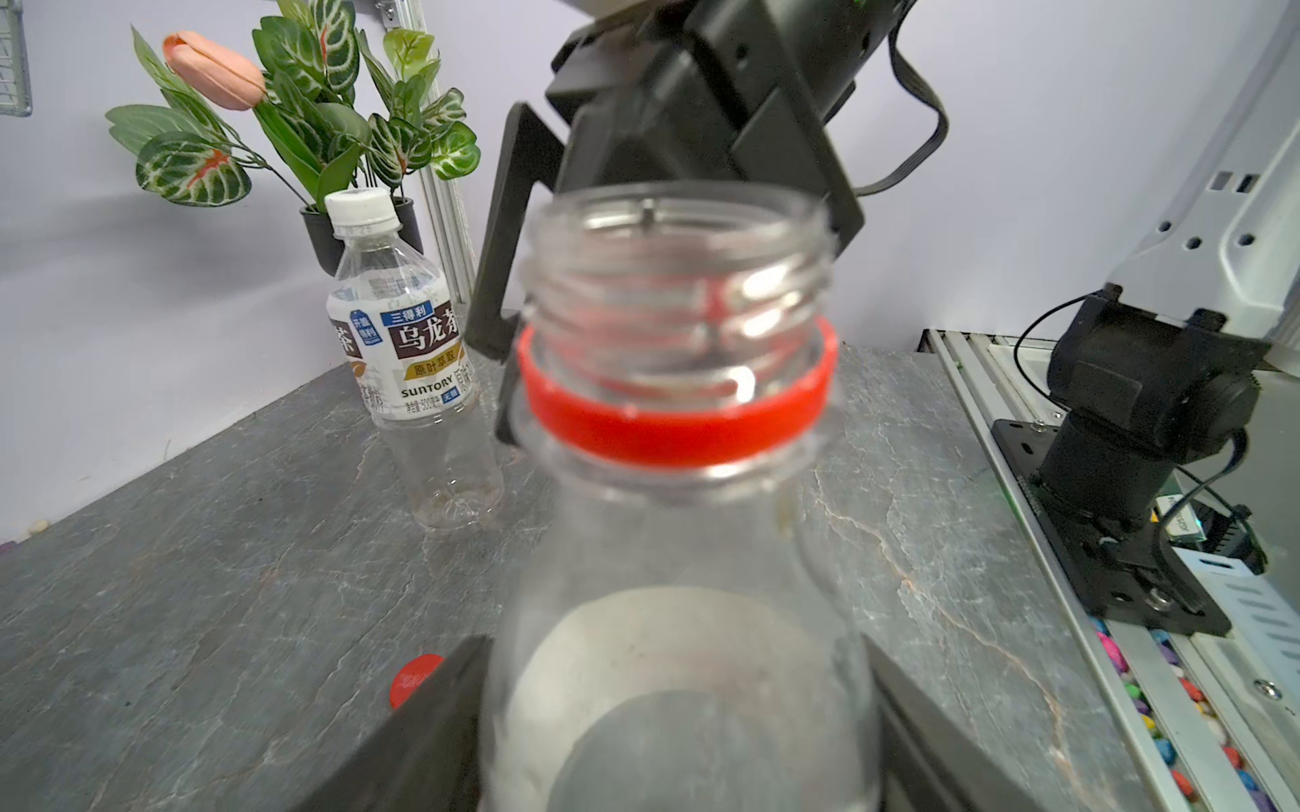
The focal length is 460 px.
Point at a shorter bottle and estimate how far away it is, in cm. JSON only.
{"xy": [390, 306], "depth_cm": 24.8}
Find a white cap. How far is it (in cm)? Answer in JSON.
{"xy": [363, 215], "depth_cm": 23.7}
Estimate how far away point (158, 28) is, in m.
0.39
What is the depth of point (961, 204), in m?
0.55
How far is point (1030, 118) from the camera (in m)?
0.49
